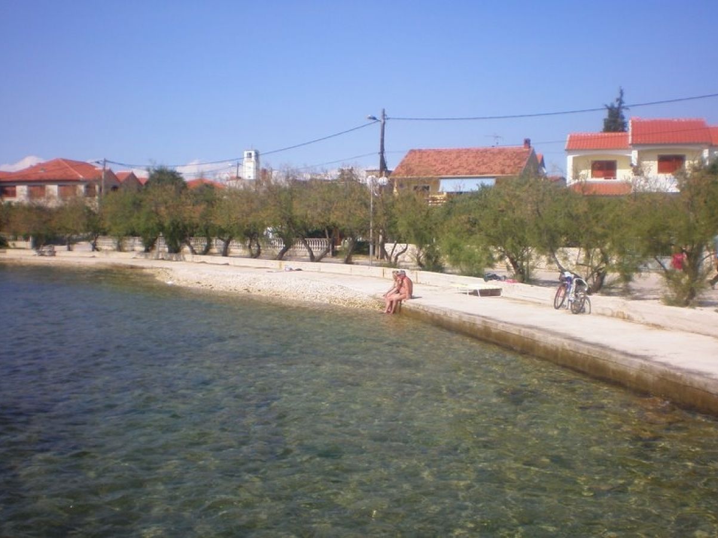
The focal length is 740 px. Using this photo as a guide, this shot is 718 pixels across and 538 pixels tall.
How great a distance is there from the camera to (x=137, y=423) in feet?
37.5

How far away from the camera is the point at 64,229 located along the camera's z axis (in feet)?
177

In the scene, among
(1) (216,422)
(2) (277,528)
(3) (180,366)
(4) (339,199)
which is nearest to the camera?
(2) (277,528)

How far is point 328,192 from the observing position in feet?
123

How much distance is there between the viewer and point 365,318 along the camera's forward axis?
2283cm

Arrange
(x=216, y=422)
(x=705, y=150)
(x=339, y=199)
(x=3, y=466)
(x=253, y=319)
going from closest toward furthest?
(x=3, y=466)
(x=216, y=422)
(x=253, y=319)
(x=339, y=199)
(x=705, y=150)

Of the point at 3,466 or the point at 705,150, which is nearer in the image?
the point at 3,466

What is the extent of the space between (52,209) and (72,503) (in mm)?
53181

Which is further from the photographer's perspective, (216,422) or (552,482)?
(216,422)

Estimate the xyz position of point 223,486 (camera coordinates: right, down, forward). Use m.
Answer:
(-1.61, 2.59, 8.83)

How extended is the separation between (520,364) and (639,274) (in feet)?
25.5

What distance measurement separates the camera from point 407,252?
127 ft

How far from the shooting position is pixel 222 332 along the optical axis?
20519 millimetres

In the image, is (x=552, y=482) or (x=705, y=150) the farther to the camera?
(x=705, y=150)

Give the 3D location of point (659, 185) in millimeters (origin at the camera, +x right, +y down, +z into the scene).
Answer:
(12121, -3396, 30069)

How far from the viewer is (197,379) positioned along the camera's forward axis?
14463 mm

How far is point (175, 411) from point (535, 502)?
245 inches

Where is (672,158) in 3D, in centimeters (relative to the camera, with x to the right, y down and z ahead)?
(1867, -658, 4436)

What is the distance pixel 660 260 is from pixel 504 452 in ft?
37.3

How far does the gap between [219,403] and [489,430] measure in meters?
4.57

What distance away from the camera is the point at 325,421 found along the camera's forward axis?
1152 cm

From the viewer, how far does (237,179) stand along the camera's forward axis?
46944 mm

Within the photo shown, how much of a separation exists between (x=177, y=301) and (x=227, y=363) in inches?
499
